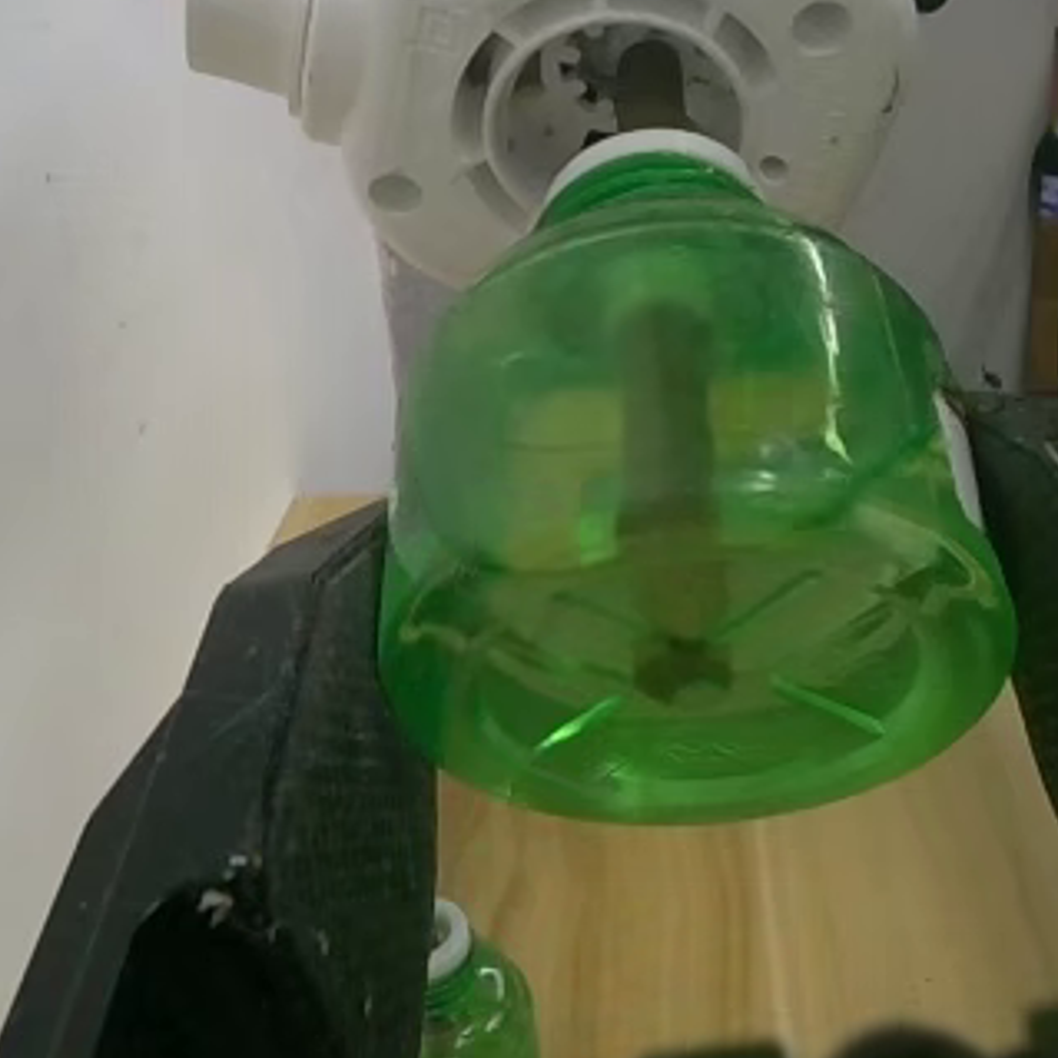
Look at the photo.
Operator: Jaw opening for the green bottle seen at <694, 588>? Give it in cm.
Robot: 3.7
